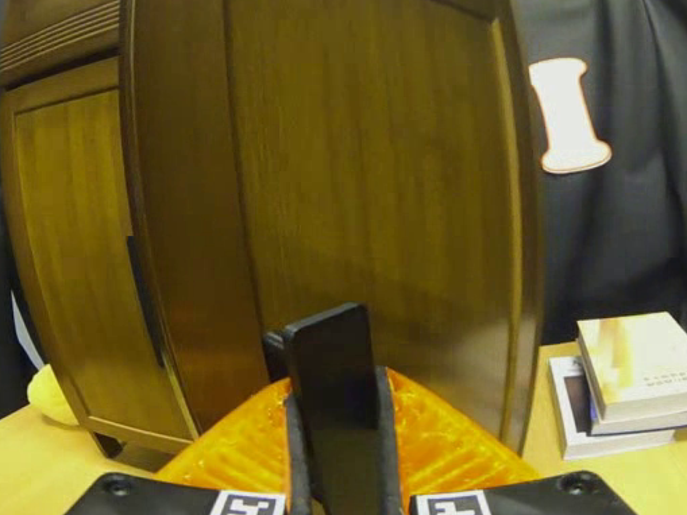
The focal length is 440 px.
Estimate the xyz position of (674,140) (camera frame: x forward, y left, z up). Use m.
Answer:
(0.768, -0.783, 0.273)

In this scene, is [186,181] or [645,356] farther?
[645,356]

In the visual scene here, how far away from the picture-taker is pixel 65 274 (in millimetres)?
408

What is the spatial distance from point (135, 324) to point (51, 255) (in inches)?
5.26

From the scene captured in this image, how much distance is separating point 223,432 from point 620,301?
111.4cm

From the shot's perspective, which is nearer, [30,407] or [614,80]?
[30,407]

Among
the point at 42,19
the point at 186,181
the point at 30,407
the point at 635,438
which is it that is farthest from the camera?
the point at 30,407

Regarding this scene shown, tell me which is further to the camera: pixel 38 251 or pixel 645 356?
pixel 645 356

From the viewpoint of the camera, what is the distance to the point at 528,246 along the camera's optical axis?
32.0 centimetres

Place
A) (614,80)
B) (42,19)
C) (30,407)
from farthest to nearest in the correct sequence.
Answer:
(614,80) → (30,407) → (42,19)

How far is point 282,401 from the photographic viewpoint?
0.124 metres

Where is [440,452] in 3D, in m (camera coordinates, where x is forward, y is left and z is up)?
(0.096, -0.023, -0.055)

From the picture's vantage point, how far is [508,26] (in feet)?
0.868

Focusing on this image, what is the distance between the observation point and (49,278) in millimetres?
414

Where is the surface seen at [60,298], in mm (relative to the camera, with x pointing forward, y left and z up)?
(420, 321, -67)

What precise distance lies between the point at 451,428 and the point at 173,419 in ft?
1.392

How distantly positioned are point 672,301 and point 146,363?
1.107 meters

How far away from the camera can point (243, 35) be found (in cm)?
13.1

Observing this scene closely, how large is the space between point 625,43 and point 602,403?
1.010 m

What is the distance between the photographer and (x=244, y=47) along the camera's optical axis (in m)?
0.133

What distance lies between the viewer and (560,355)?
76.0 centimetres

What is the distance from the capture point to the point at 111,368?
1.424ft

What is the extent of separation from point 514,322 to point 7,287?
1027 mm
